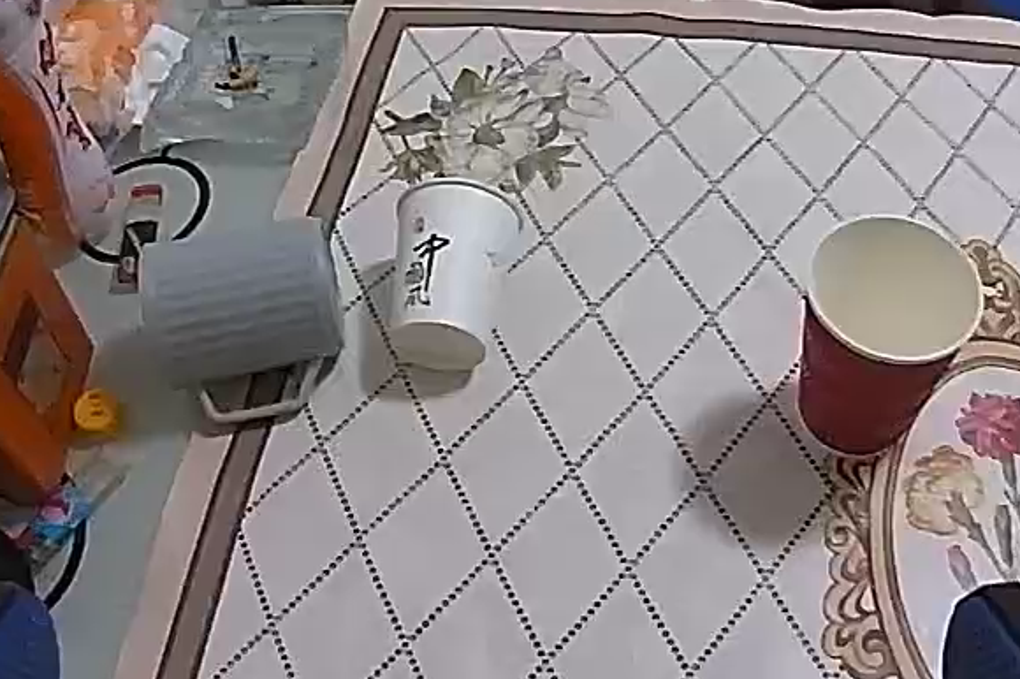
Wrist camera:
Q1. To slide the grey ribbed mug toward the centre of the photo, which side of it should I push, left or right? Format: JSON
A1. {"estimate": "left"}

Q2. To centre the grey ribbed mug by extending the frame, which side should I extend, left or right? Format: JSON
A2. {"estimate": "left"}

